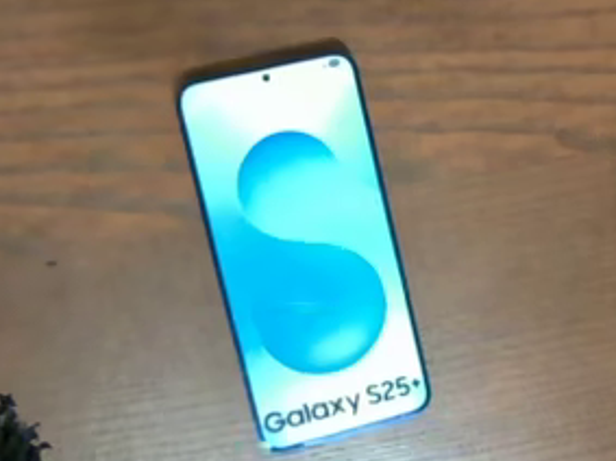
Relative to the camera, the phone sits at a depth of 11.4 inches.
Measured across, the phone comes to 2.9 inches.
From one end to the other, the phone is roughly 6.4 inches.
